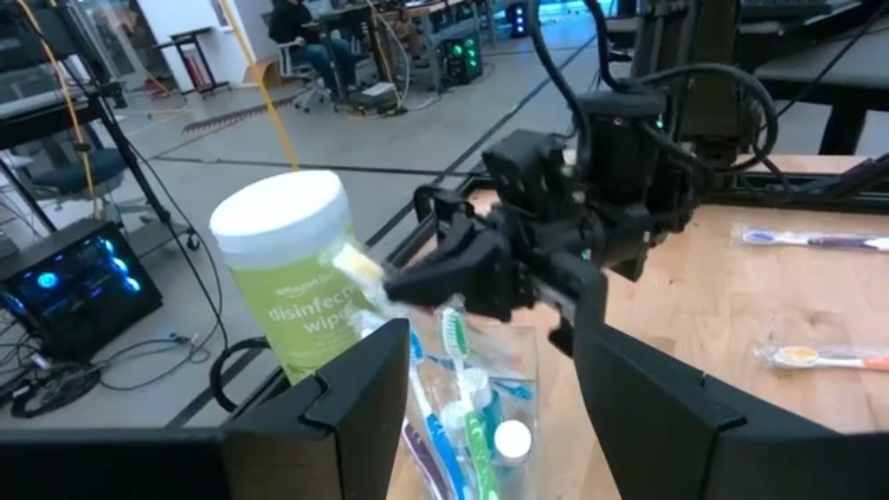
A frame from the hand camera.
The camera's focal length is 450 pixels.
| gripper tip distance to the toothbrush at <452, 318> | 16.4 centimeters |
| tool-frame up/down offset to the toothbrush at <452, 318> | 7.4 centimeters down |
